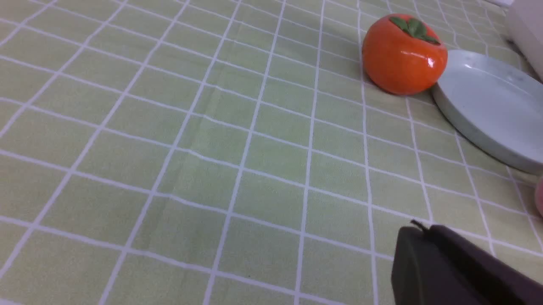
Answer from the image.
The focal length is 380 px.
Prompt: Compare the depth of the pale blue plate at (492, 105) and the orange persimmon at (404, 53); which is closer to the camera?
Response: the orange persimmon

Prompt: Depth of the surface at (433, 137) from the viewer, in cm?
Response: about 34.9 centimeters

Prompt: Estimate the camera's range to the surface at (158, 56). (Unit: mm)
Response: about 309 millimeters

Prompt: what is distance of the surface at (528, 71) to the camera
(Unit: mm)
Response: about 512 millimeters

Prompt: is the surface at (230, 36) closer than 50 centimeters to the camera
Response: yes

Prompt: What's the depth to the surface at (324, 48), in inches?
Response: about 15.8 inches

